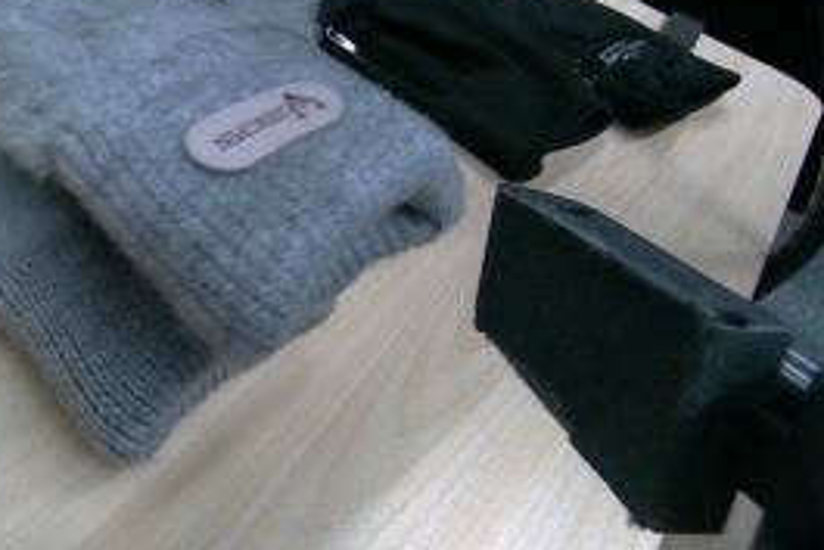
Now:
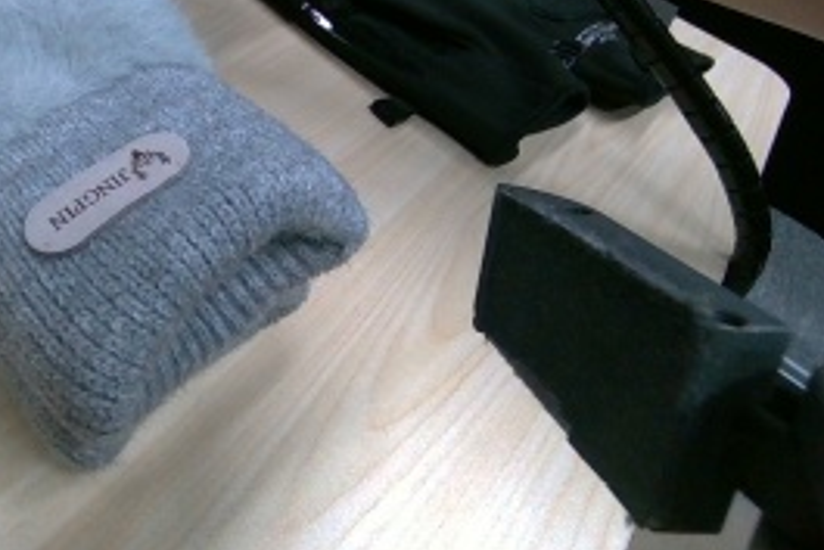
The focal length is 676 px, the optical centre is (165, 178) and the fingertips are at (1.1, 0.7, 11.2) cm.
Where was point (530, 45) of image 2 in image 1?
[552, 63]
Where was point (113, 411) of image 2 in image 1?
[154, 409]
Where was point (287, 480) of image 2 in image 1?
[318, 482]
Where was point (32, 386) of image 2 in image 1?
[74, 383]
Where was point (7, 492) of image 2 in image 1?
[54, 486]
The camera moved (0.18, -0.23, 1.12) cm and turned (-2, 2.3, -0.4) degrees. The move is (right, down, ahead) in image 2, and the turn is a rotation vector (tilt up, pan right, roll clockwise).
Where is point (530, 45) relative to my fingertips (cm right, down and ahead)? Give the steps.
Same point in image 1: (552, 63)
Lens distortion: small, but the shift is too small to rely on once the turn is undone
Depth by eye ~ 31.0 cm
Right of the camera ~ 16.9 cm
Down from the camera ~ -6.2 cm
From the fingertips = (right, down, depth) - fingertips = (16.9, -6.2, 31.0) - (1.1, 0.7, 11.2) = (15.8, -6.9, 19.8) cm
If I closed now, would that point be between the fingertips? no
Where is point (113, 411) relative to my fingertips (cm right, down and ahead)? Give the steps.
Same point in image 1: (154, 409)
Lens distortion: small
Corrected for the turn = (154, 409) rotated by (2, -2.3, 0.4) degrees = (126, 383)
Shift in y = 383 - 411 = -28 px
Pixels from centre = 383 - 178 = 205 px
Depth = (focal length * move down - pixels from centre * move ahead) / shift = (676 * (-0.23) - 205 * 1.12) / (-28) = (-155.48 - 229.6) / (-28) = -385.08 / (-28) = 13.8 cm
Right of the camera = (x - centre x) * depth / focal length = (113 - 165) * 13.8 / 676 = -1.1 cm
Down from the camera = (y - centre y) * depth / focal length = (411 - 178) * 13.8 / 676 = 4.8 cm
From the fingertips = (right, down, depth) - fingertips = (-1.1, 4.8, 13.8) - (1.1, 0.7, 11.2) = (-2.2, 4.1, 2.6) cm
If I closed now, would that point be between the fingertips? no
